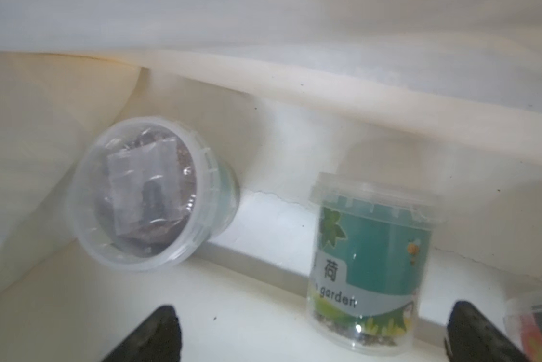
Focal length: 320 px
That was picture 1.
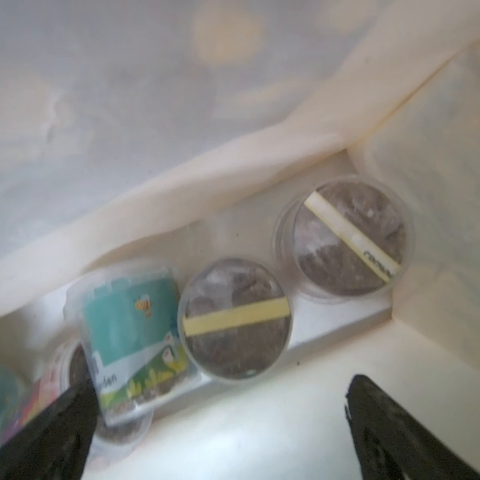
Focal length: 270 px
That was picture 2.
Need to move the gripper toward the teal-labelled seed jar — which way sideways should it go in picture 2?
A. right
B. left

B

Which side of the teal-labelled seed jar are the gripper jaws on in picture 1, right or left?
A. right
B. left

B

